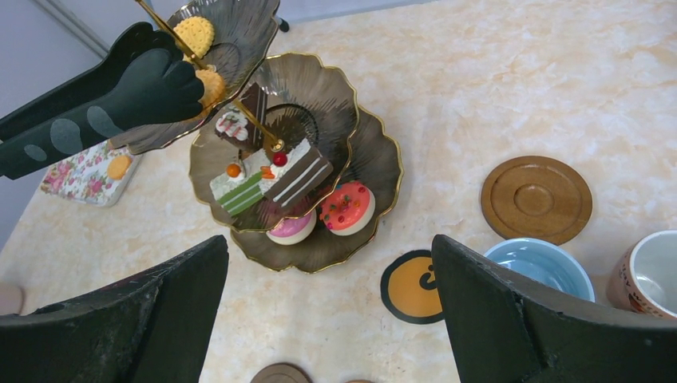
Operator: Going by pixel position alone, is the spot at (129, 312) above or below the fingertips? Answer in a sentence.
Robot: The spot at (129, 312) appears below the fingertips in the picture.
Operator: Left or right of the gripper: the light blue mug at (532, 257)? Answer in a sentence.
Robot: For alignment with the light blue mug at (532, 257), the direction of travel is right.
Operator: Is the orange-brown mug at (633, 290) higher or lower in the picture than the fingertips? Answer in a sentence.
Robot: In the picture, the orange-brown mug at (633, 290) appears lower than the fingertips.
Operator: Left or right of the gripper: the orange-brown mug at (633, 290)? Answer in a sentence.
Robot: For alignment with the orange-brown mug at (633, 290), the direction of travel is right.
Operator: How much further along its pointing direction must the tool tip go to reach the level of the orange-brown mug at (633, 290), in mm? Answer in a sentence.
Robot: Looking down the gripper's axis, the fingertips are behind the orange-brown mug at (633, 290) by 32mm.
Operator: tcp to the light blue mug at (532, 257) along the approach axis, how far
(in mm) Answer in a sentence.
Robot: For the fingertips to be even with the light blue mug at (532, 257), the arm must advance 81mm.
